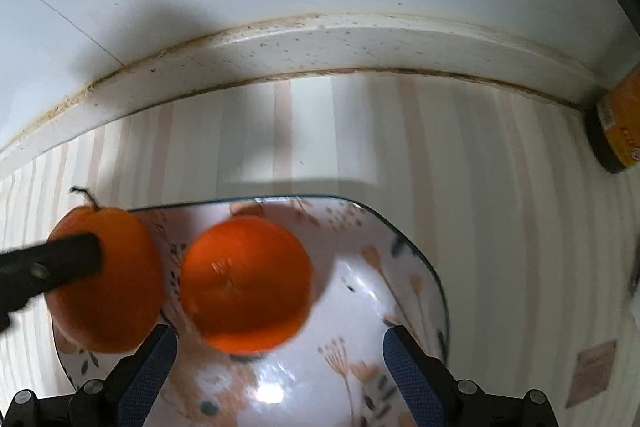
distant one of the orange @ (x=246, y=273), the patterned plate @ (x=315, y=408)	the patterned plate
width across the orange @ (x=246, y=273)	58 mm
